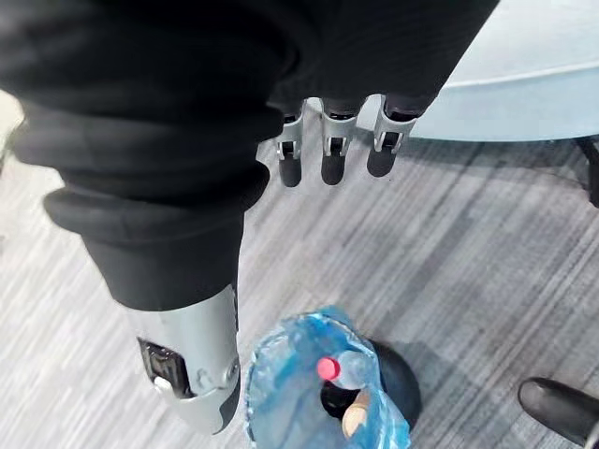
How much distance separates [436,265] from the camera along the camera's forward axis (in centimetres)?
54.8

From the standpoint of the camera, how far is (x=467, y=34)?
81 mm

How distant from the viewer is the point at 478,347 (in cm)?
47.8

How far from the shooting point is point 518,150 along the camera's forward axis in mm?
540

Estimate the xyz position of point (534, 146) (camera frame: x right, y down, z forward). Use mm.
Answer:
(451, -167, 528)

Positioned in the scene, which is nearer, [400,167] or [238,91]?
[238,91]

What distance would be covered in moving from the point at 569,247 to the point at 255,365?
0.532 metres

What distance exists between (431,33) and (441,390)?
1.844 feet

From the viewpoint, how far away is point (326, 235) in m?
0.698

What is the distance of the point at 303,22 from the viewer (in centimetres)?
4.6

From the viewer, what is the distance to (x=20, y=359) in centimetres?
129.2

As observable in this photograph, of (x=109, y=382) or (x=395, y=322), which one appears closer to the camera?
(x=395, y=322)

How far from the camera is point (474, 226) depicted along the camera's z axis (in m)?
0.536

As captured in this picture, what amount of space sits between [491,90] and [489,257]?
0.997 feet

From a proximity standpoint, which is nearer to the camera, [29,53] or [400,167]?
[29,53]

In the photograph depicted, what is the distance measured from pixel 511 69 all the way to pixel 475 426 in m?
0.509

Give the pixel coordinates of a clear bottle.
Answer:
(342, 367)

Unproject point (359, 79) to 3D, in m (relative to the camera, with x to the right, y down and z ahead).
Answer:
(0.015, -0.036, 0.064)
